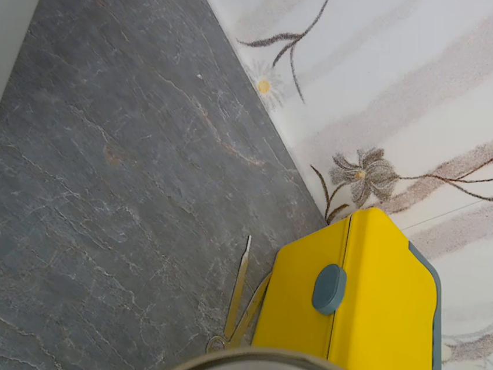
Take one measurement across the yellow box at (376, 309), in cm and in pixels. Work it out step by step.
Real size ≈ 19.6 cm
Opposite edges: (277, 256), (439, 344)
Size in pixels = √((439 - 277)² + (344 - 256)²) = 184 px
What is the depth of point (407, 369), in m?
0.36
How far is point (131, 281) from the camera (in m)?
0.36
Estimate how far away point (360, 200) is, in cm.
59.3
